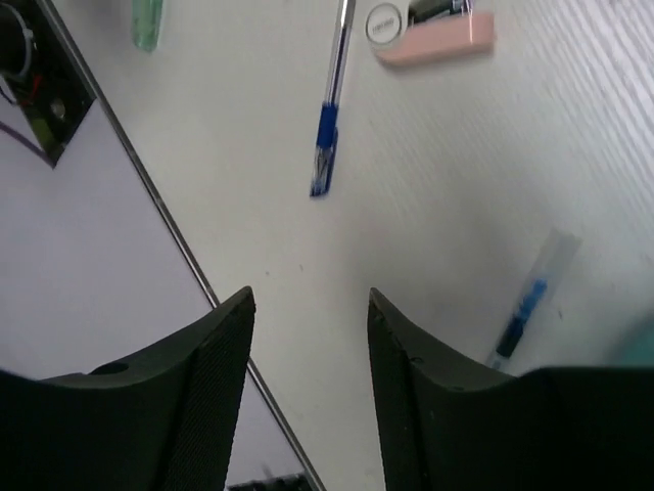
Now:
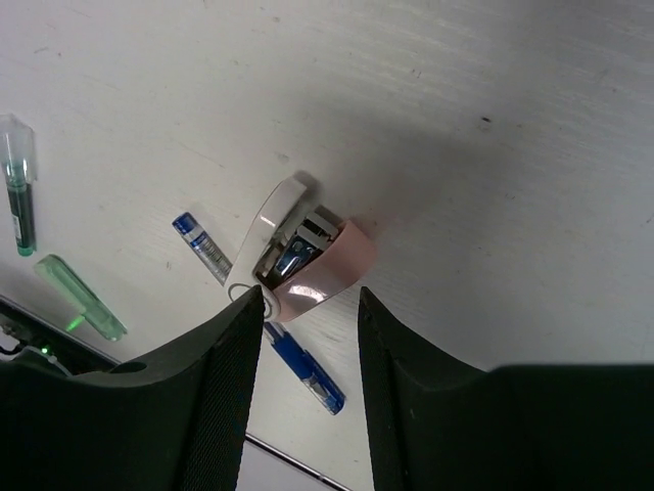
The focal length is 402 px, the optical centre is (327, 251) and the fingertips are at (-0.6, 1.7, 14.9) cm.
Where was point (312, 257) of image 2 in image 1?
[456, 10]
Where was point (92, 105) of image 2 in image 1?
out of view
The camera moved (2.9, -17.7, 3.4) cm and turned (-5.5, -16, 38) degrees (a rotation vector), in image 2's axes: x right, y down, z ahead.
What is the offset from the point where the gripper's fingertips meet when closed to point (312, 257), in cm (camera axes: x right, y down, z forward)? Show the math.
Same point in image 1: (456, 10)
Lens distortion: small
With the camera's turn undone = (456, 10) rotated by (5.5, 16, -38) degrees = (371, -137)
Shift in y = -137 - 257 = -394 px
Pixels from centre = -137 - 251 = -388 px
Depth = (focal length * move down - pixels from centre * move ahead) / shift = (402 * (-17.7) - (-388) * 3.4) / (-394) = (-7115.4 - (-1319.2)) / (-394) = -5796.2 / (-394) = 14.7 cm
Right of the camera = (x - centre x) * depth / focal length = (312 - 327) * 14.7 / 402 = -0.5 cm
Down from the camera = (y - centre y) * depth / focal length = (257 - 251) * 14.7 / 402 = 0.2 cm
From the fingertips = (right, down, depth) - fingertips = (-0.5, 0.2, 14.7) - (-0.6, 1.7, 14.9) = (0.1, -1.5, -0.2) cm
Would the fingertips close on that exact spot? maybe
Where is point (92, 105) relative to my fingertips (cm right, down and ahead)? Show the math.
Same point in image 1: out of view, so can't triangulate
Depth ~ 17.1 cm
Right of the camera = (x - centre x) * depth / focal length = (92 - 327) * 17.1 / 402 = -10.0 cm
Down from the camera = (y - centre y) * depth / focal length = (105 - 251) * 17.1 / 402 = -6.2 cm
From the fingertips = (right, down, depth) - fingertips = (-10.0, -6.2, 17.1) - (-0.6, 1.7, 14.9) = (-9.4, -7.9, 2.2) cm
Would the fingertips close on that exact spot? no
